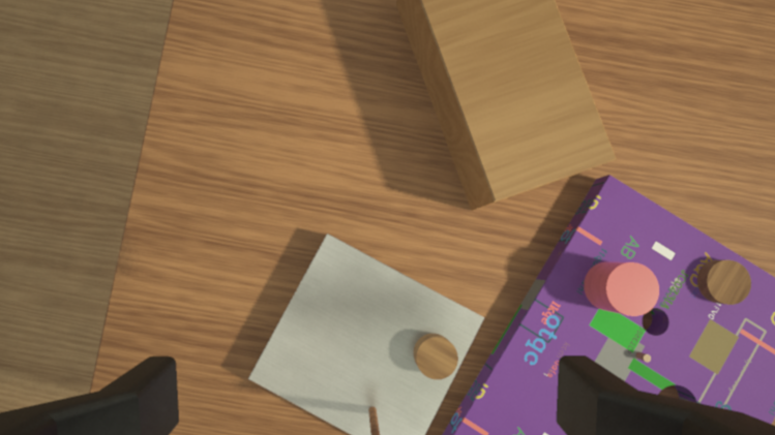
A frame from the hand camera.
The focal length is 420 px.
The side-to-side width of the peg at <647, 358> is 0.4 centimeters.
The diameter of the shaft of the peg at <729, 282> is 2.6 centimeters.
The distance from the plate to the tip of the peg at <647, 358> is 0.7 centimeters.
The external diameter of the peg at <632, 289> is 2.9 centimeters.
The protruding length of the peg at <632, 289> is 2.2 centimeters.
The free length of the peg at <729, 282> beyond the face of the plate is 0.7 centimeters.
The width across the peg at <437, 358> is 2.3 centimeters.
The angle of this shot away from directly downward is 7 degrees.
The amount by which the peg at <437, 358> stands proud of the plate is 1.2 centimeters.
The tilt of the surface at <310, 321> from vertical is 90 degrees.
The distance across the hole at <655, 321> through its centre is 1.6 centimeters.
